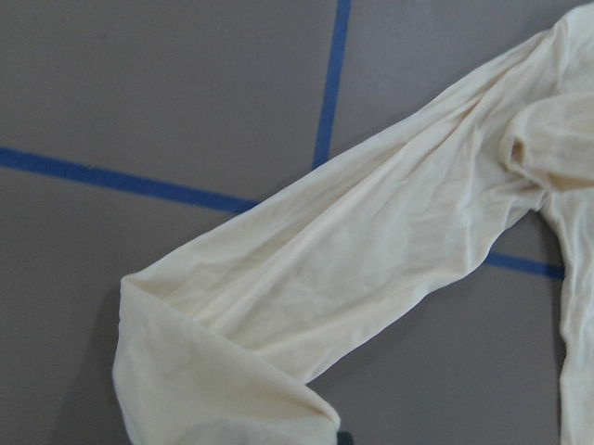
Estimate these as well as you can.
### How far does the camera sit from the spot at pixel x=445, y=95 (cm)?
31.3 centimetres.

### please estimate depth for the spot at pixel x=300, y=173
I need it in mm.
278 millimetres.

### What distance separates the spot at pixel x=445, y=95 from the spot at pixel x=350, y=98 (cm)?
7.3 centimetres.

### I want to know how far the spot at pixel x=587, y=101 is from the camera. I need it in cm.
33.3 centimetres.

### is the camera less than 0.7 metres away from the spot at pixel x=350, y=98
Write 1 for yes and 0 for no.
1

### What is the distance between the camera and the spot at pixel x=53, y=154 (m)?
0.235 metres.

